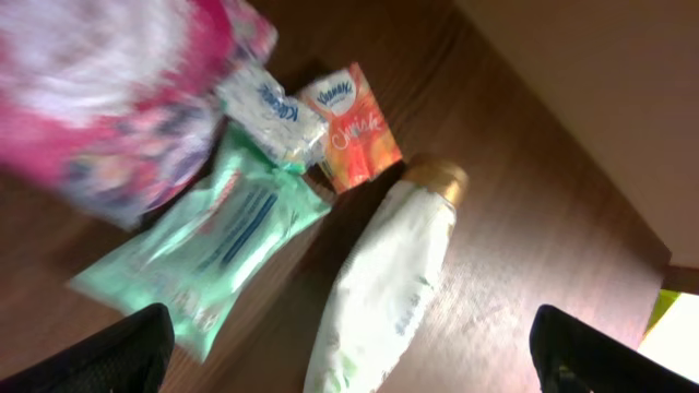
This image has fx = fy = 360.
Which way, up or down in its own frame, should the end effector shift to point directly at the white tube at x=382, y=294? You'd move down.
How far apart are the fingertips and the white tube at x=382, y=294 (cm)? Close to 14.4 cm.
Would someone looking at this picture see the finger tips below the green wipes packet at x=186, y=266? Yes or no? Yes.
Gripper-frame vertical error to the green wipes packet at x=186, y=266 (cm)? Shift 3.8 cm down.
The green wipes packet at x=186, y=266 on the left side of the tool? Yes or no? Yes.
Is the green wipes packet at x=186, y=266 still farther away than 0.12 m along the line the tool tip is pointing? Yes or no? No.
